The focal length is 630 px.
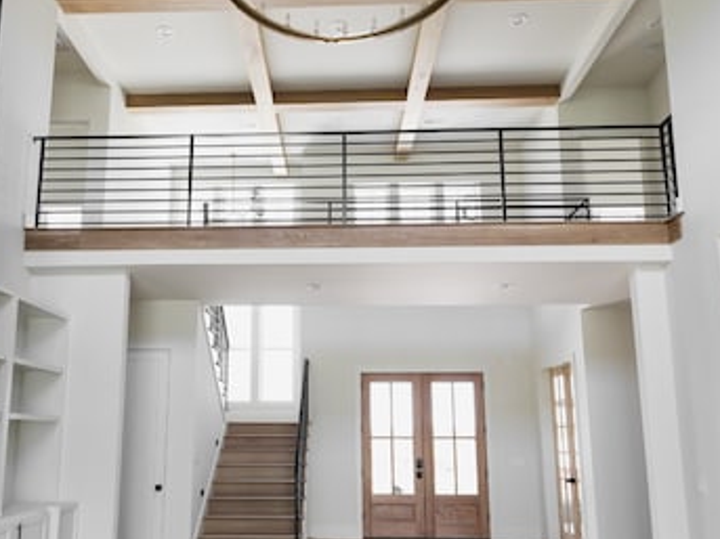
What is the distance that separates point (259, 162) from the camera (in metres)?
9.60

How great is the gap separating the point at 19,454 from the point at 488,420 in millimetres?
6136

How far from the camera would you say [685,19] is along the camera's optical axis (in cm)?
526

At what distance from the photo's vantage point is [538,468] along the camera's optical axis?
8708 millimetres

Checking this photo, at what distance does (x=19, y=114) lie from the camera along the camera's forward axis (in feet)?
16.8

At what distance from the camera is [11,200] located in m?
4.89

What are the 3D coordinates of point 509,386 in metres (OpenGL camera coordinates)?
(2.07, -1.68, -9.05)

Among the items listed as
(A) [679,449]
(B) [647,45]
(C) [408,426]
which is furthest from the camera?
(C) [408,426]

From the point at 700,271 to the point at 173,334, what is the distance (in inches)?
187

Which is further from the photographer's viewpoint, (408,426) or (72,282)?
(408,426)

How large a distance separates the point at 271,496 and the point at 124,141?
4.65 meters

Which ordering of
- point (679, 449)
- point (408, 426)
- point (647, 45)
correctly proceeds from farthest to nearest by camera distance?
1. point (408, 426)
2. point (647, 45)
3. point (679, 449)

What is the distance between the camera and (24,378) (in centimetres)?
502

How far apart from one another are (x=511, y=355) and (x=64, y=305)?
6.18 metres

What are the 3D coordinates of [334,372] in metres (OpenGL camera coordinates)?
(-0.38, -1.49, -9.03)

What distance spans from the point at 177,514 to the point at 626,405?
490cm

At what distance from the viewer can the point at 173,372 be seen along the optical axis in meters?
6.34

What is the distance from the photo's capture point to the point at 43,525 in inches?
170

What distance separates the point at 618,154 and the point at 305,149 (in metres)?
4.38

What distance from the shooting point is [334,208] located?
31.6ft

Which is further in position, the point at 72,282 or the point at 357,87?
the point at 357,87

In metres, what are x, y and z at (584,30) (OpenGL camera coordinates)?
(2.27, 2.43, -7.01)
